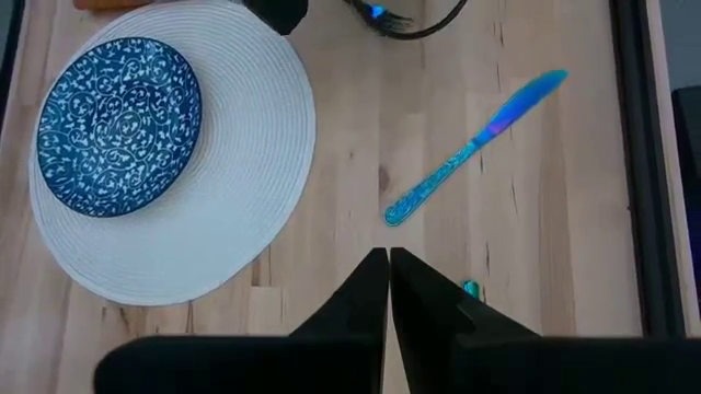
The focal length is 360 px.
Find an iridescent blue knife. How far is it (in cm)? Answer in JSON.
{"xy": [541, 87], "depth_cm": 34.8}
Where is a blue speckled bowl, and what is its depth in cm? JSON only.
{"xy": [121, 120], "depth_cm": 41.8}
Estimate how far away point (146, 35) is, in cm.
44.1
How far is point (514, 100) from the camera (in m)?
0.35
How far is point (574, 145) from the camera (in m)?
0.33
